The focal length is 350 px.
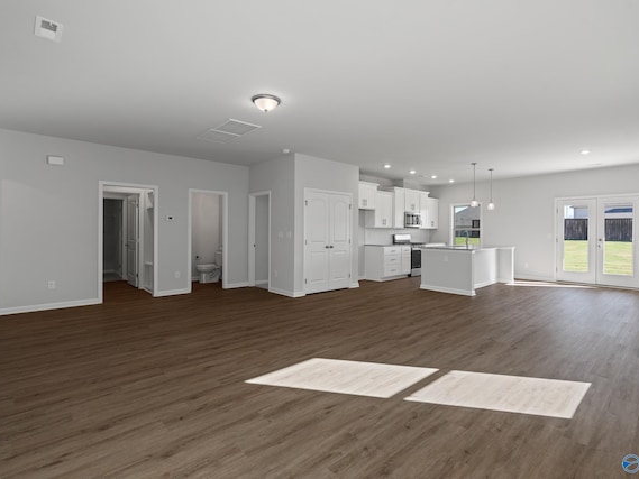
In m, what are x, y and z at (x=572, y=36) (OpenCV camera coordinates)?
(1.89, -1.52, 2.52)

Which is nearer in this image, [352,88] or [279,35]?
[279,35]

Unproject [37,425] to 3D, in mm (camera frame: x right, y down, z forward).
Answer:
(-1791, 1187, 2266)

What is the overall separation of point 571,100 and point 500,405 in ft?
11.1

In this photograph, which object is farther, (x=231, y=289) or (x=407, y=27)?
(x=231, y=289)

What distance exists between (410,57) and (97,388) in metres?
3.71

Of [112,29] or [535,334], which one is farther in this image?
[535,334]

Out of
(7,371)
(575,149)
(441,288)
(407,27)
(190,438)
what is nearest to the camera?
(190,438)

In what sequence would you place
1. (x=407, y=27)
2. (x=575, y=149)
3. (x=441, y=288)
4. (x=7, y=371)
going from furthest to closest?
(x=441, y=288)
(x=575, y=149)
(x=7, y=371)
(x=407, y=27)

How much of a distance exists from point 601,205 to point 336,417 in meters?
8.42

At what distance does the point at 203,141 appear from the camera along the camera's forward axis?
569 centimetres

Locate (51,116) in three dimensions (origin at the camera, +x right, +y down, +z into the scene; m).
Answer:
(-3.44, -1.59, 4.56)

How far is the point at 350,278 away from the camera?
755cm

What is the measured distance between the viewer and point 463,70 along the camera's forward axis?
3.08 m

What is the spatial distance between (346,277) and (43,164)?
5.61 meters

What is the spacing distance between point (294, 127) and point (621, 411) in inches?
177

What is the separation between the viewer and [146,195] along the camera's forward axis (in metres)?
7.21

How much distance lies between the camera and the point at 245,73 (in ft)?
10.7

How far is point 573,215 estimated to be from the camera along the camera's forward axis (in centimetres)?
802

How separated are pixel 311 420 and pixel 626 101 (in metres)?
4.63

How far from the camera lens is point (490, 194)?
9523 mm

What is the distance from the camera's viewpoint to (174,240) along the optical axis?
6827 millimetres

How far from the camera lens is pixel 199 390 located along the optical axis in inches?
107
